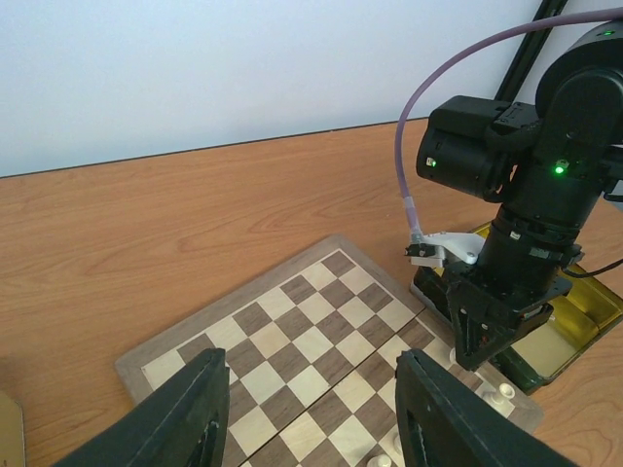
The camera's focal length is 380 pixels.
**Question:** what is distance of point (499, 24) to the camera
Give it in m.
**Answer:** 0.709 m

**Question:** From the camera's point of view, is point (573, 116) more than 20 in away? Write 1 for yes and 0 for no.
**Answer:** 0

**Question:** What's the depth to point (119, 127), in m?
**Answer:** 0.565 m

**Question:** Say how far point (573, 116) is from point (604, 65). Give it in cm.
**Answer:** 2.7 cm

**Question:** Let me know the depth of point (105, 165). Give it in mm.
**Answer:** 566 mm

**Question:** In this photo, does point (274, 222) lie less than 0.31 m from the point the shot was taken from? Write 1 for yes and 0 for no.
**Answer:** 0

